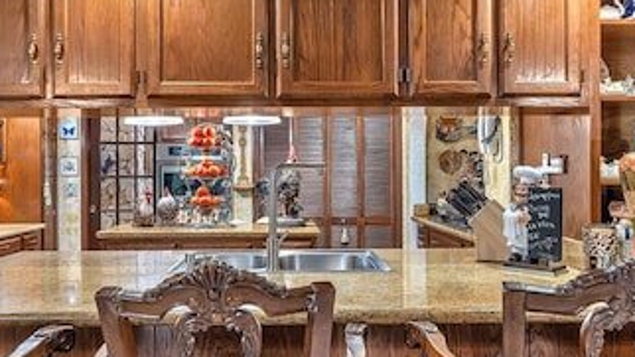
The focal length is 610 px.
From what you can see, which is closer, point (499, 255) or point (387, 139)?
point (499, 255)

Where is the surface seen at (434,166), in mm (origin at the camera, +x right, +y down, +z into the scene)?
(1039, -115, 5521)

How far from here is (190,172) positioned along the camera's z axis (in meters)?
4.74

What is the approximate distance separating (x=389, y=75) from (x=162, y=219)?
115 inches

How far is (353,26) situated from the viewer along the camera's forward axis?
228 centimetres

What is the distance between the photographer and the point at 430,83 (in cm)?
230

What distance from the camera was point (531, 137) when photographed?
2998 mm

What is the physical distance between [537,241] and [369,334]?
0.76 metres

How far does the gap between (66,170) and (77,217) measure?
47 centimetres

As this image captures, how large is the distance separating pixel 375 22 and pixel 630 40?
44.0 inches

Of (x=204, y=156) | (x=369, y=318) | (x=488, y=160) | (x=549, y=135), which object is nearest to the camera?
(x=369, y=318)

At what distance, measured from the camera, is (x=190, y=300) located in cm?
106

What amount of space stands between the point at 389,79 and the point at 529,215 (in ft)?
2.27

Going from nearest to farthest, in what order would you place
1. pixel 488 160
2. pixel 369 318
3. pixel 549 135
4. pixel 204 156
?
pixel 369 318 → pixel 549 135 → pixel 488 160 → pixel 204 156

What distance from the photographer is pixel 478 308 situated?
164 centimetres

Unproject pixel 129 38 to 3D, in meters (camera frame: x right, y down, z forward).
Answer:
(-0.72, -0.53, 2.23)

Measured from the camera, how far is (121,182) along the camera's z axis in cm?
604

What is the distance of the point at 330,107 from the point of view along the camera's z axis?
7.65 feet

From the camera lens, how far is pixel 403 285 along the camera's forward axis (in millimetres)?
1923

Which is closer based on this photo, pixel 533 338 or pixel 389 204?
pixel 533 338

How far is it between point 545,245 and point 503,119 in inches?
66.9

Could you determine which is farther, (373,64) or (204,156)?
(204,156)

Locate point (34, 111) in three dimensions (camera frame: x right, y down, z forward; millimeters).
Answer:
(-1117, -265, 2311)
